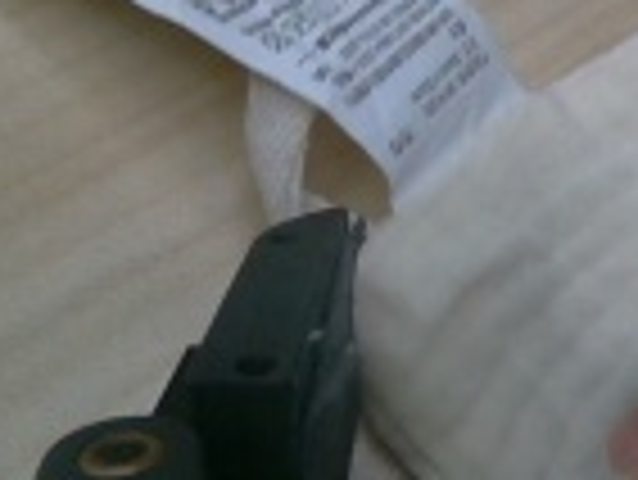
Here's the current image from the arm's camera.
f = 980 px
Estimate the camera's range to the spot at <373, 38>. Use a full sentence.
The z-distance from the camera to the spot at <373, 38> is 0.108 m.

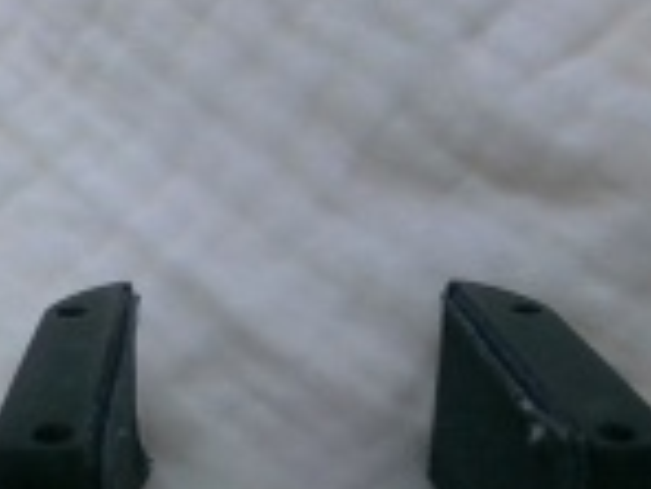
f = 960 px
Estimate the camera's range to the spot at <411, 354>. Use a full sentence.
The z-distance from the camera to the spot at <411, 354> is 0.101 m.

